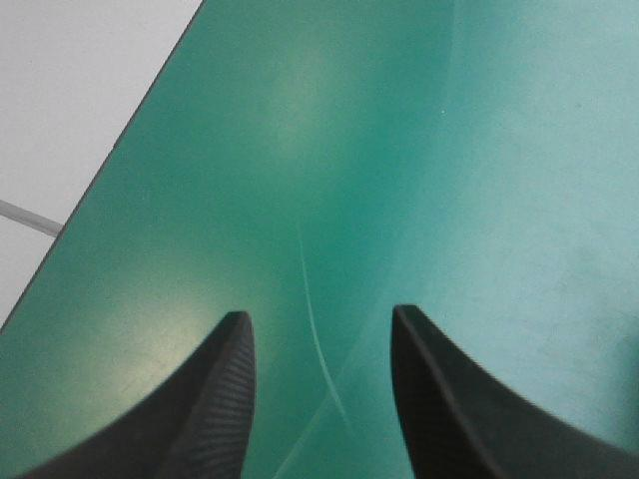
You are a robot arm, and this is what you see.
the point at x=299, y=51 depth estimate (millimetres):
333
distance camera to the point at x=393, y=269 (millimetres):
281
point-to-point distance the point at x=591, y=253–the point at x=448, y=166 (millimetres):
91
depth at the point at x=448, y=166 (millimetres):
298
real distance the point at x=290, y=418 to the point at x=299, y=51 (millimetres):
229
spatial distance the point at x=393, y=269 to the point at x=33, y=93 (millimetres):
273
the point at x=316, y=362 range from camera (millimetres):
268
the point at x=591, y=253 depth (millimetres):
273
